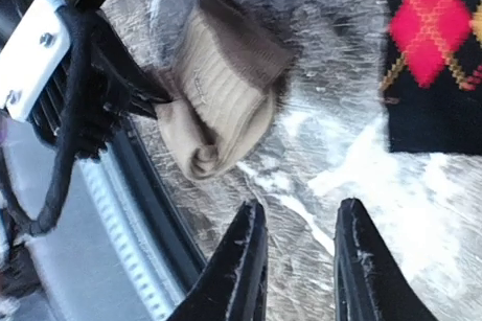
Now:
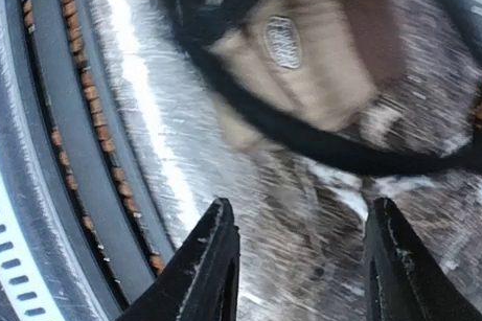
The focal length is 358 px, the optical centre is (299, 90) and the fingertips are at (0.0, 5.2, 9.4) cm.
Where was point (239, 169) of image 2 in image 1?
[216, 190]
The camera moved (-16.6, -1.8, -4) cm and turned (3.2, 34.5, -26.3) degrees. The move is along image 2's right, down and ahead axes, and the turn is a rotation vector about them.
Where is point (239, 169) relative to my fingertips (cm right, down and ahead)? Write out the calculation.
In image 1: (216, 190)
Lens distortion: small
Without the rotation = (216, 190) rotated by (-3.2, -34.5, 26.3) degrees = (-162, 128)
Disparity in x = -162 − 239 = -401 px
Pixels from centre = -162 − 299 = -461 px
Depth = (focal length × move right − pixels from centre × move ahead) / disparity = (358 × (-16.6) − (-461) × (-4)) / (-401) = (-5942.8 − 1844) / (-401) = -7786.8 / (-401) = 19.4 cm
Right of the camera = (x − centre x) × depth / focal length = (239 − 299) × 19.4 / 358 = -3.3 cm
Down from the camera = (y − centre y) × depth / focal length = (169 − 90) × 19.4 / 358 = 4.3 cm
From the fingertips = (right, down, depth) − fingertips = (-3.3, 4.3, 19.4) − (0.0, 5.2, 9.4) = (-3.3, -0.9, 10.0) cm
Between the fingers? no
